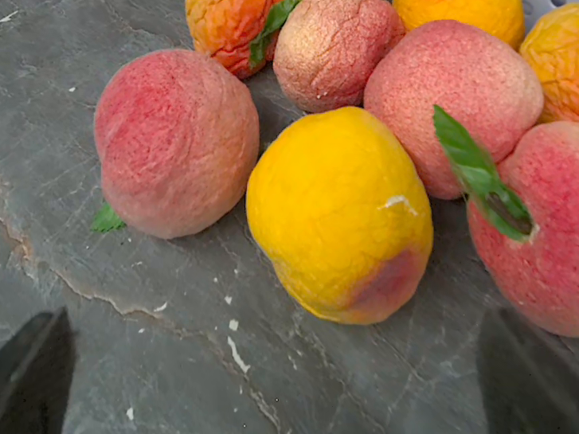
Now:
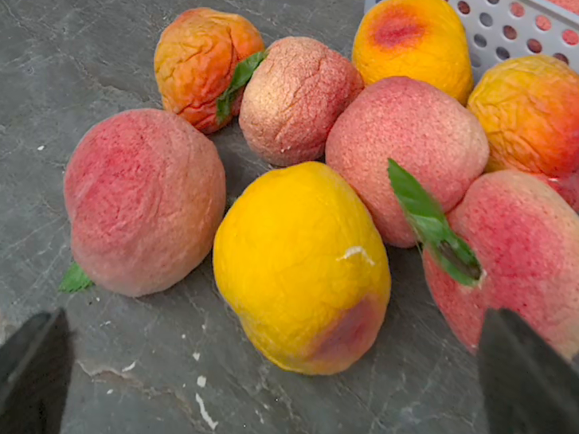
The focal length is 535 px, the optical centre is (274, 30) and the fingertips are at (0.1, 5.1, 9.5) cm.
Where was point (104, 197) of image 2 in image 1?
[134, 137]
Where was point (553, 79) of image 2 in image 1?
out of view
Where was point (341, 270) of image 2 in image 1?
[381, 219]
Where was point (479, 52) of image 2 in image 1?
out of view
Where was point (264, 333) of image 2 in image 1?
[299, 280]
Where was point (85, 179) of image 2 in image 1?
[115, 118]
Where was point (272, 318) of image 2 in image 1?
[308, 266]
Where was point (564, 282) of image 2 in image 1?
out of view
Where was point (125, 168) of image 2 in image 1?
[155, 107]
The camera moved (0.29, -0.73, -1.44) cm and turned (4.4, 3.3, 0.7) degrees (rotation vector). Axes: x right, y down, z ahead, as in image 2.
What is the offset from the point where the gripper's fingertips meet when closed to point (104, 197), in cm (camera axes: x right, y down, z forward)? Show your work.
Same point in image 1: (134, 137)
Lens distortion: small, but non-square pixels can throw off triangulation
Depth: about 20.4 cm
Right of the camera: about -6.5 cm
Down from the camera: about 6.0 cm
From the fingertips = (right, down, depth) - fingertips = (-6.5, 6.0, 20.4) - (0.1, 5.1, 9.5) = (-6.6, 0.9, 10.9) cm
Between the fingers? no
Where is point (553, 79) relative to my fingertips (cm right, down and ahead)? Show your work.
Same point in image 1: out of view, so can't triangulate
Depth: about 24.9 cm
Right of the camera: about 13.0 cm
Down from the camera: about 2.1 cm
From the fingertips = (right, down, depth) - fingertips = (13.0, 2.1, 24.9) - (0.1, 5.1, 9.5) = (12.9, -3.0, 15.4) cm
Between the fingers? no
